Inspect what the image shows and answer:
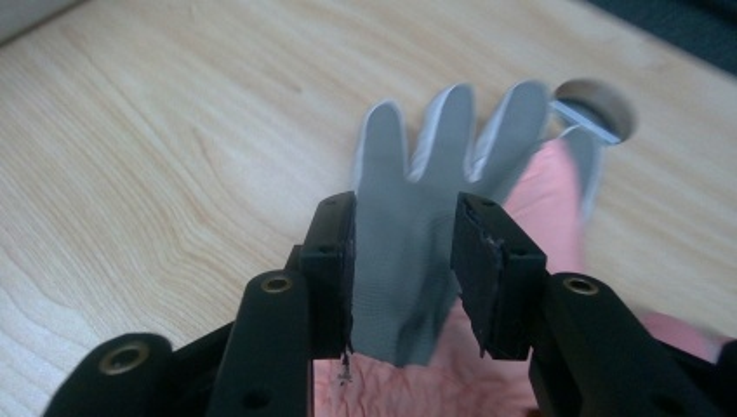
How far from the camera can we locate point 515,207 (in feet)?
0.531

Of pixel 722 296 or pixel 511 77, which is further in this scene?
pixel 511 77

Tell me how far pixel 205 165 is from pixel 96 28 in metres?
0.126

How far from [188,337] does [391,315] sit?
0.307 ft

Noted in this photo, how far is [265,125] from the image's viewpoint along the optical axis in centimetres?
20.6

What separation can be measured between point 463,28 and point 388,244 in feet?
0.578

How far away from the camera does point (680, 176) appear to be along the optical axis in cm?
20.7

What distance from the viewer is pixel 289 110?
21.1 centimetres

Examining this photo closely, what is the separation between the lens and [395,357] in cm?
12.2

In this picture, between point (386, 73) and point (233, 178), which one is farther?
point (386, 73)

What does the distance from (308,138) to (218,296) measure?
0.092m

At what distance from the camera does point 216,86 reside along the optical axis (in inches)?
8.50

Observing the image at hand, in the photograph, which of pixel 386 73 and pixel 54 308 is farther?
pixel 386 73

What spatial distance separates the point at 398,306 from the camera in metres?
0.124

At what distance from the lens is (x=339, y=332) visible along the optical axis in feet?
0.251

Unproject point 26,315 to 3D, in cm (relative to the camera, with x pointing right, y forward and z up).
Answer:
(-14.5, 16.0, -4.6)

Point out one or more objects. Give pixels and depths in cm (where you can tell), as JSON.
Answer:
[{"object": "grey glove", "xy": [418, 174], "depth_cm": 16.9}, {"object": "pink glove", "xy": [539, 209]}]

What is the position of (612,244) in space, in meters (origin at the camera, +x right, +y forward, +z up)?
(0.122, 0.188, -0.018)
